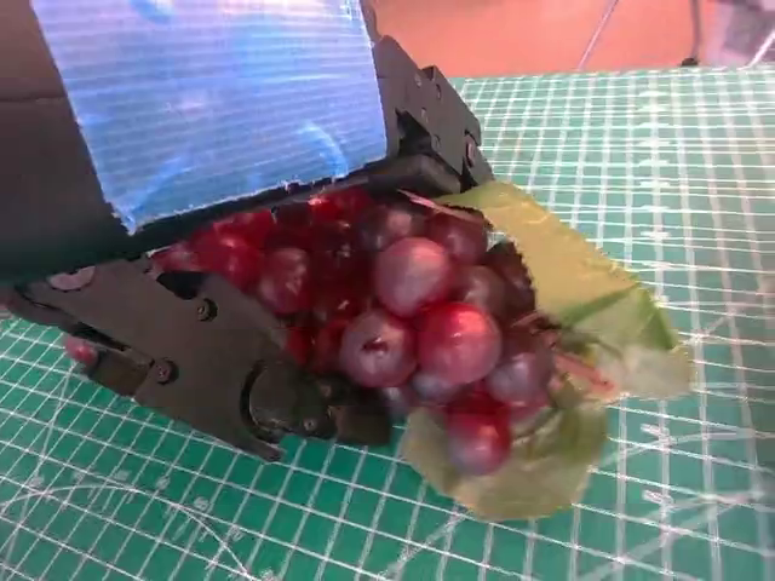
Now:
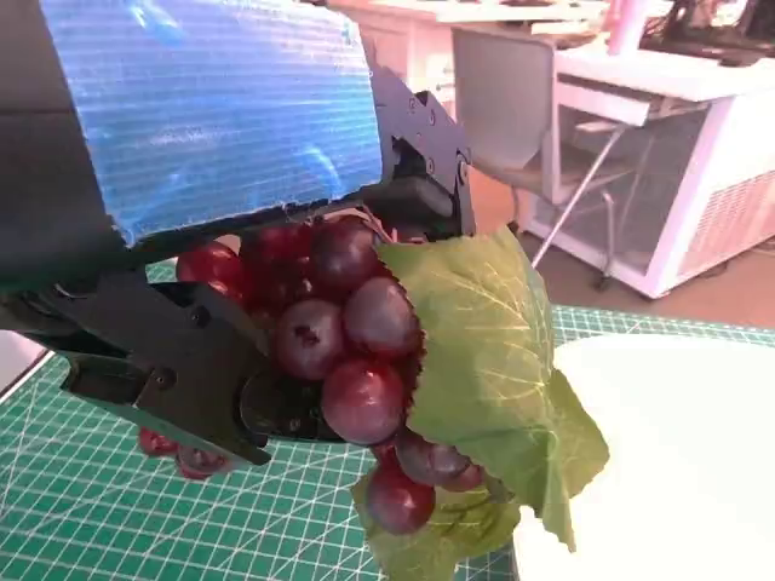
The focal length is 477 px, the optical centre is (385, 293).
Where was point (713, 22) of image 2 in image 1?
out of view
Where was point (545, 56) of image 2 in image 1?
out of view
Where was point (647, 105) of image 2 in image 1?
out of view
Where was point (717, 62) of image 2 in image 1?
out of view
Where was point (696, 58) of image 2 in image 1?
out of view
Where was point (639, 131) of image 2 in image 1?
out of view
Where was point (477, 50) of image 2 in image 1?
out of view
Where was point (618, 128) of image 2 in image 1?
out of view
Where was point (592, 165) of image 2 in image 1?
out of view
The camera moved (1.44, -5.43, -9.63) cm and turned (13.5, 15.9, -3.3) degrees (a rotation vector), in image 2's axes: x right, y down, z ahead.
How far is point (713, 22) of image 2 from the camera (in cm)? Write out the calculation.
Match in image 1: out of view, so can't triangulate
Estimated depth: about 167.4 cm
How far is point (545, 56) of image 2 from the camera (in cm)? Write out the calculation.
Match in image 1: out of view, so can't triangulate
Estimated depth: about 123.2 cm
